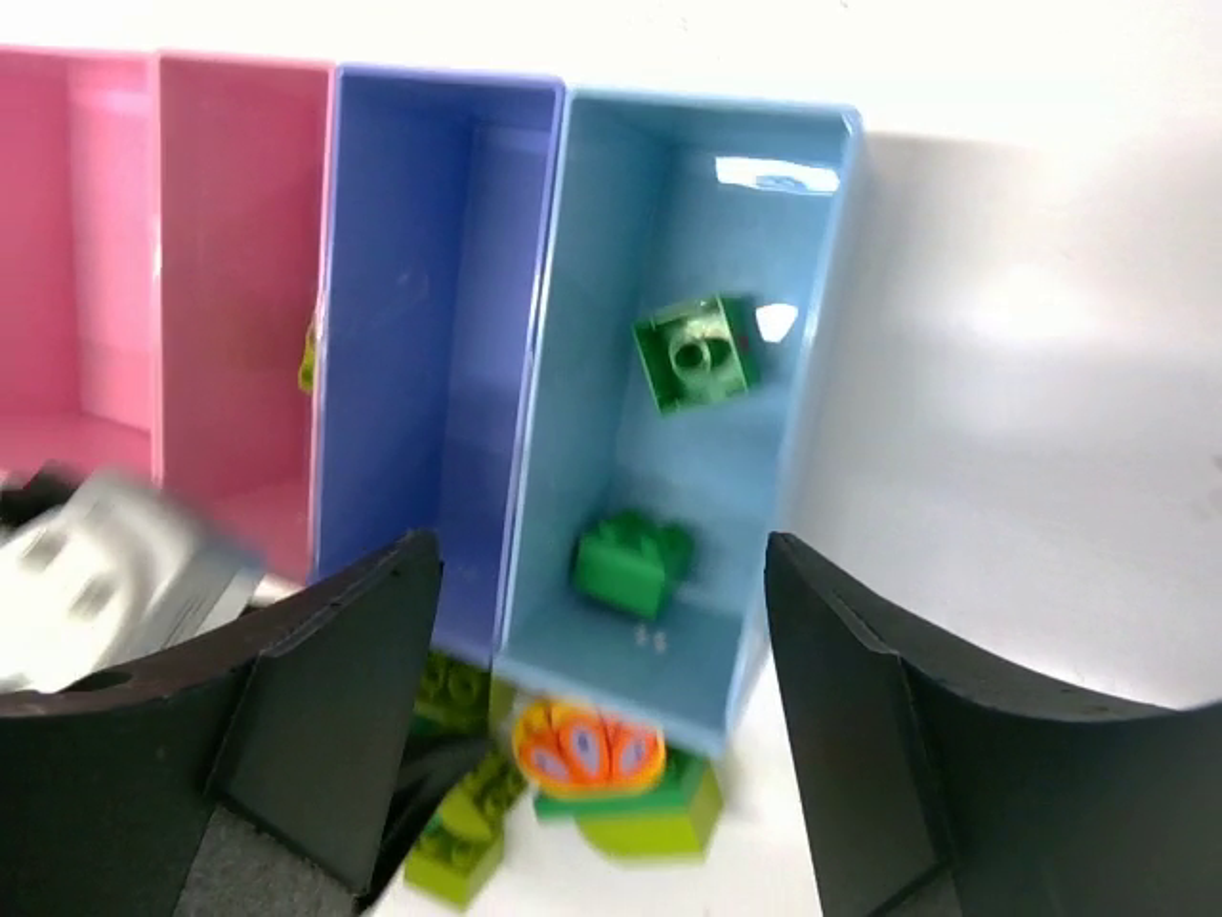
Does the left half of the photo contain more or less of the narrow pink bin at (x=243, y=123) than the right half?
more
After mirroring the image left-to-right, is the narrow pink bin at (x=243, y=123) on the left or right side?
right
